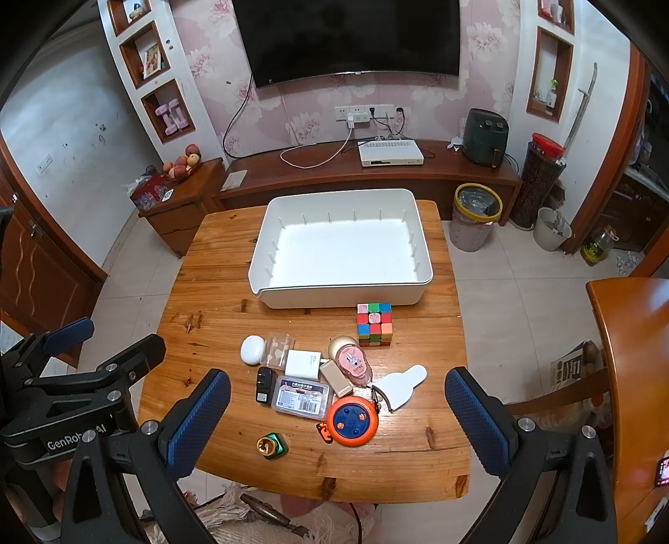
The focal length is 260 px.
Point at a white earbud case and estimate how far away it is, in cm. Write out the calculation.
Location: (253, 349)
Endpoints: (248, 365), (256, 335)
Size in the image = √((256 - 248)² + (365 - 335)²) = 31 px
True size ≈ 5.5 cm
Distance from the camera = focal length · true size / size in the image = 260 · 5.5 / 31 = 46.1 cm
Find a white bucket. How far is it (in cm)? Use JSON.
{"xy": [552, 229], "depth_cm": 113.8}
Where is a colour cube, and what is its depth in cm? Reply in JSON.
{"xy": [374, 324], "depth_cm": 39.6}
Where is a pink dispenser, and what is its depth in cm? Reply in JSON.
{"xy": [356, 364], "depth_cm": 39.2}
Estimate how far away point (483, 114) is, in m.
0.94
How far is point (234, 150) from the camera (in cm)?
138.7
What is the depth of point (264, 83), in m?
0.97
